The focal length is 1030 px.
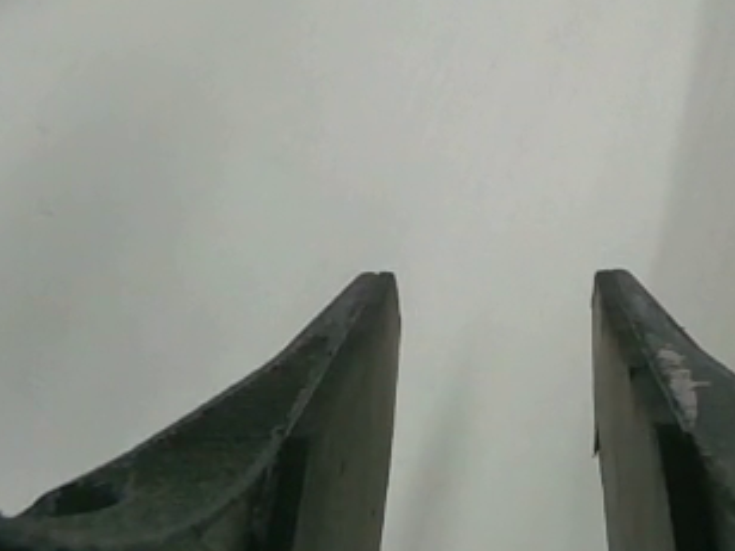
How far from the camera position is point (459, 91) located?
0.295 metres

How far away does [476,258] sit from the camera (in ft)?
0.906

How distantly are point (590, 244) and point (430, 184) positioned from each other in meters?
0.047

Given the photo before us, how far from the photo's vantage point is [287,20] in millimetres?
300

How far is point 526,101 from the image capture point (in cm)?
29.5

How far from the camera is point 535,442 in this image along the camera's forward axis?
0.260m

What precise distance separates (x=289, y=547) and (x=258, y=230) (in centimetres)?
20.0

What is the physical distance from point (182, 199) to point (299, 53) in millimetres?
55

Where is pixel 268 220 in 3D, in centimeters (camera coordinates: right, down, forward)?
(-2.5, -1.5, 27.7)

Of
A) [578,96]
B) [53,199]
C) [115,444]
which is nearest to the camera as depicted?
[115,444]

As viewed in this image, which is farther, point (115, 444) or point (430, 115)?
point (430, 115)

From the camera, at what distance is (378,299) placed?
13.3 centimetres

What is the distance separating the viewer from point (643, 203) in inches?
11.23

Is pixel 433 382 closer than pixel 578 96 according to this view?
Yes

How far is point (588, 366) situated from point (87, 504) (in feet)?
0.676

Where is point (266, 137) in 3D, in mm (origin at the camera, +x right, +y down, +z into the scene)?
(-27, -38, 285)

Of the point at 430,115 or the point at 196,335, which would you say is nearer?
the point at 196,335

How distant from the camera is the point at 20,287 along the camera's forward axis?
0.266 metres

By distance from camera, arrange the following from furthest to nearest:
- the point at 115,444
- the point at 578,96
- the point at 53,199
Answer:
the point at 578,96 → the point at 53,199 → the point at 115,444

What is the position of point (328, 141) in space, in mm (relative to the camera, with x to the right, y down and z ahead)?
(-10, -37, 286)

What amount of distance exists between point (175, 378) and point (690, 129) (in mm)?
160

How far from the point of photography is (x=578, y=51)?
0.995 ft

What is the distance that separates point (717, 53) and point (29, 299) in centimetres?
20.8
